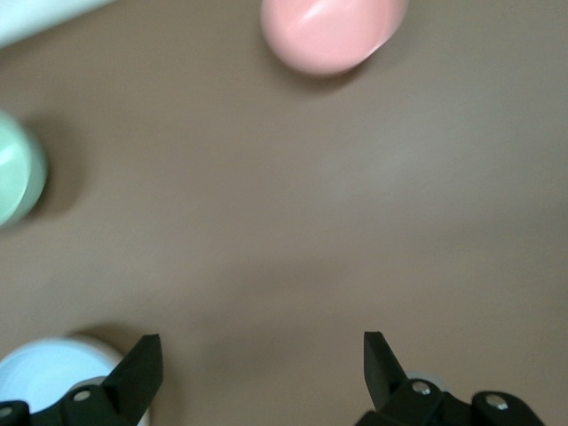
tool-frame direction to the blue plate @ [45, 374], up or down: down
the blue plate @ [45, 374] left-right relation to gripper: left
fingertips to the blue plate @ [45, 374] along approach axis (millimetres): 214
